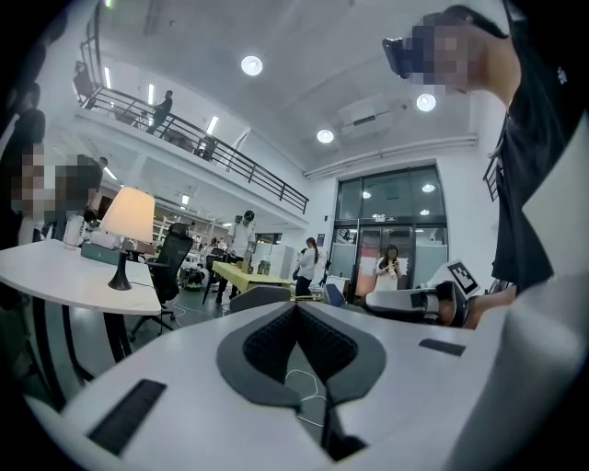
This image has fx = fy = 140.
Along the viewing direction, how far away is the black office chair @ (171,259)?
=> 1.2 m
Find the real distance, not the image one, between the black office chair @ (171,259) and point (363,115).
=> 4.7 m
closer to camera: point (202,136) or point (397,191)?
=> point (202,136)
